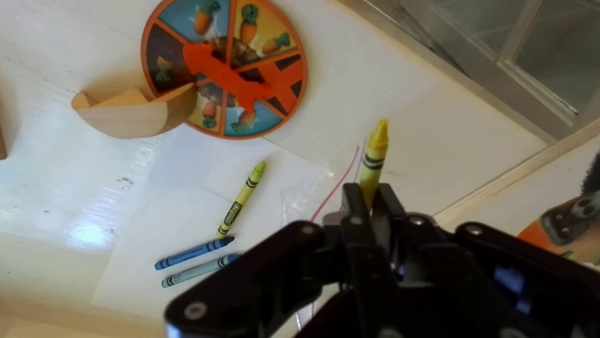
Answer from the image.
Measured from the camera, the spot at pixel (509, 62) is 0.56 m away.
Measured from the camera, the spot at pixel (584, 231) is 0.29 m away.
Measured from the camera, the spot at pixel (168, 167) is 0.25 m away.
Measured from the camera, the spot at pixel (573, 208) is 0.27 m away.
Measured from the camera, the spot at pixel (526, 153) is 0.25 m away.
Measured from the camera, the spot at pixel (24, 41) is 0.19 m away.
